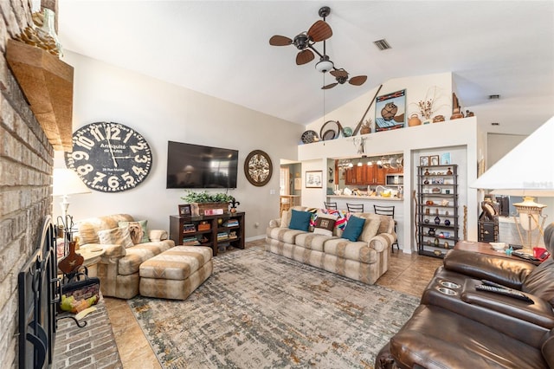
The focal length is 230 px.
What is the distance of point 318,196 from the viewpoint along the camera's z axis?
691 cm

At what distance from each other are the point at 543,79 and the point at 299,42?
14.1ft

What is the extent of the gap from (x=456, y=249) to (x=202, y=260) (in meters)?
2.93

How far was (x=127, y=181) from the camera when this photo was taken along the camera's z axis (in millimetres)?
3674

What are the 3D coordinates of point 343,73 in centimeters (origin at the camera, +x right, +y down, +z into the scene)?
(96, -161, 334)

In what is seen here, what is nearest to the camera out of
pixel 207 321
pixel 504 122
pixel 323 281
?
pixel 207 321

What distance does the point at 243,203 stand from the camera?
211 inches

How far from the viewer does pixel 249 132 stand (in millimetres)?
5422

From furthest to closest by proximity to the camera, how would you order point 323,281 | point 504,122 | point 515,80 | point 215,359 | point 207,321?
1. point 504,122
2. point 515,80
3. point 323,281
4. point 207,321
5. point 215,359

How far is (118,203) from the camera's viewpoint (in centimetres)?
360

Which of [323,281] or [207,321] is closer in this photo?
[207,321]

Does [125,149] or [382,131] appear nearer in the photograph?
[125,149]

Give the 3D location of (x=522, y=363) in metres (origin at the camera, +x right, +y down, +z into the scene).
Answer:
(1.16, 0.84, 1.09)

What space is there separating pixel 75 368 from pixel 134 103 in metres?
3.58

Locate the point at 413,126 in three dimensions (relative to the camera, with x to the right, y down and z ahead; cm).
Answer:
(273, -115, 464)

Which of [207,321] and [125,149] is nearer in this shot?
[207,321]

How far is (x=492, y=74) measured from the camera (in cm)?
396

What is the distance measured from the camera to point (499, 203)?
672cm

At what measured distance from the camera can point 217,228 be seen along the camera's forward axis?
4359 mm

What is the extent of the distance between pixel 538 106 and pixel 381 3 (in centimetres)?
485

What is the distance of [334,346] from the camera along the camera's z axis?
191 centimetres

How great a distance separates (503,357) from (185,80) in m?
4.87

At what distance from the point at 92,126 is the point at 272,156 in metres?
3.65
